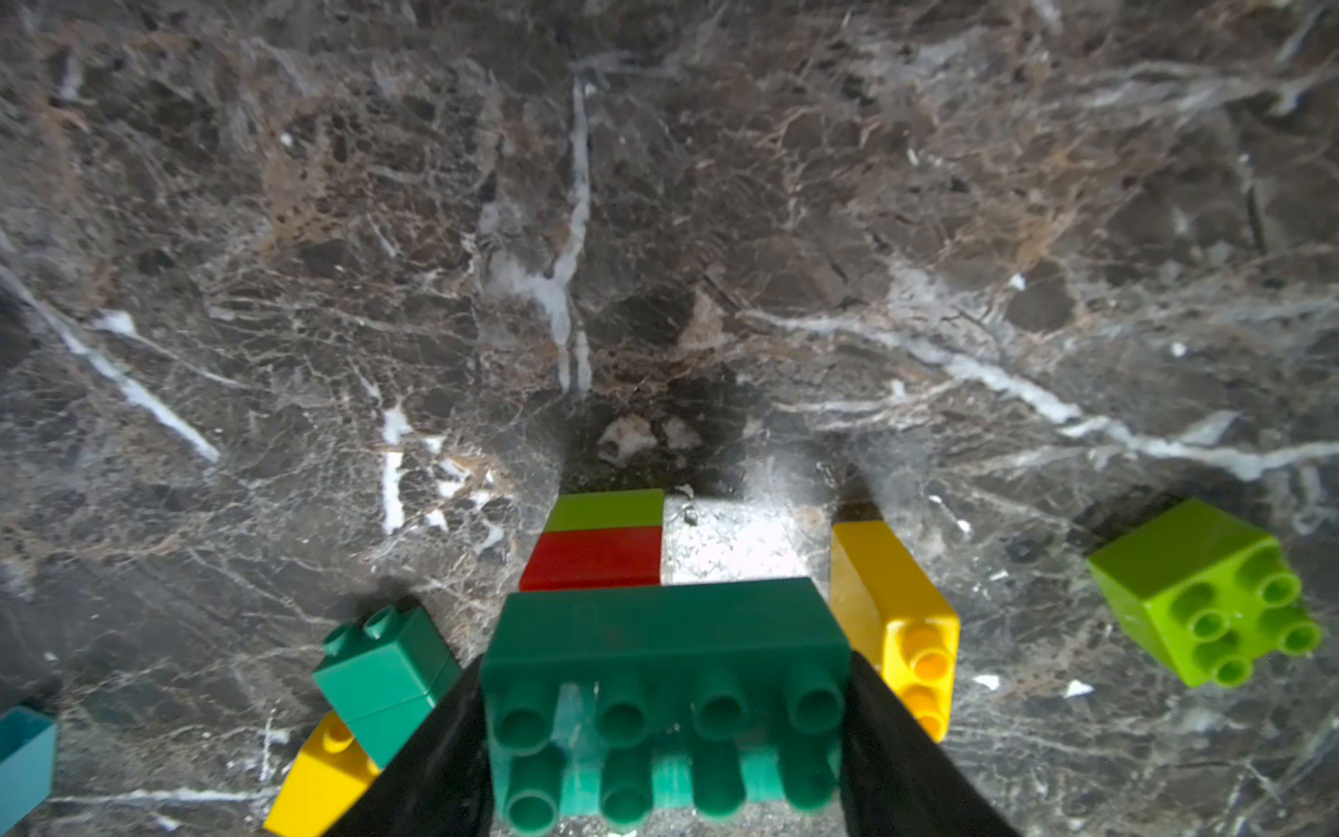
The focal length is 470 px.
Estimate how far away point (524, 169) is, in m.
0.116
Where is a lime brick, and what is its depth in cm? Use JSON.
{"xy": [644, 507], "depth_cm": 12.4}
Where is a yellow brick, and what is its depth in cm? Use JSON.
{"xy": [895, 614], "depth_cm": 10.3}
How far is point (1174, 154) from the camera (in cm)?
10.9
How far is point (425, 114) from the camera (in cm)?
11.3
